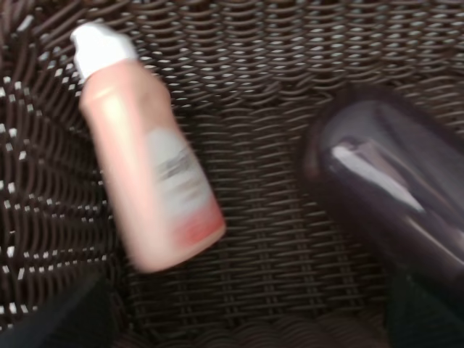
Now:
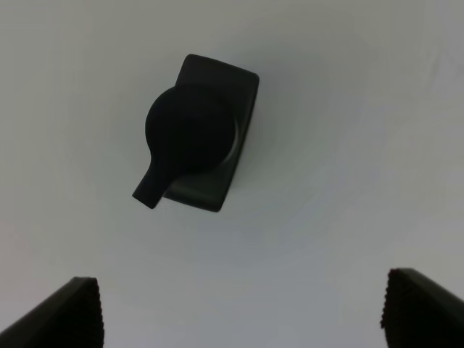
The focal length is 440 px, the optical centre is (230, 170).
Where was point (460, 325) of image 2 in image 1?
on the gripper
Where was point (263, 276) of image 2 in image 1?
out of view
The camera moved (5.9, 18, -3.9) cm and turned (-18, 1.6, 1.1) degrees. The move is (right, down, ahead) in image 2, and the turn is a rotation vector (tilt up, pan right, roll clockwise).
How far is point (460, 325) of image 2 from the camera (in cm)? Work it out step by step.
In image 1: it moves with the camera, so can't triangulate
Depth: about 8.7 cm
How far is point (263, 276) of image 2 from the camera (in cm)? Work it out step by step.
In image 1: out of view, so can't triangulate
Depth: about 28.3 cm
